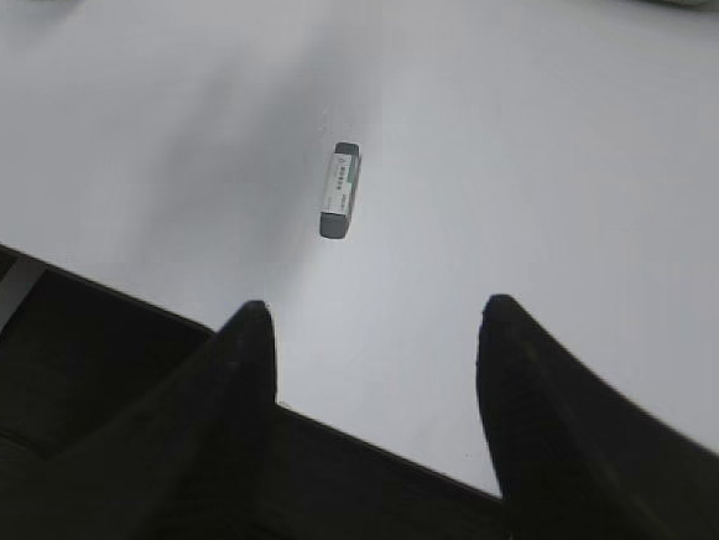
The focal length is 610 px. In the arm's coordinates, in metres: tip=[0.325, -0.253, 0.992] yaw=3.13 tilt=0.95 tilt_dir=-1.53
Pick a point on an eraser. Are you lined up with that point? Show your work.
Eraser: at (343, 191)
Going straight down, the gripper lands at: (401, 480)
Gap right in the picture ~ -0.030 m
Gap up in the picture ~ 0.157 m
Picture right, in the arm's axes = (cos(yaw), sin(yaw)) = (cos(3.13), sin(3.13)) = (-1.000, 0.012)
Picture up, in the arm's axes = (-sin(yaw), cos(yaw)) = (-0.012, -1.000)
Move = gap right * picture right + gap up * picture up = -0.030 * (-1.000, 0.012) + 0.157 * (-0.012, -1.000) = (0.028, -0.157) m
Goal = tip + move = (0.325, -0.253) + (0.028, -0.157) = (0.353, -0.410) m
Distance to move = sqrt(0.028**2 + (-0.157)**2) = 0.159 m
Lined up (within 0.02 m)? 0.159 >= 0.02, so no
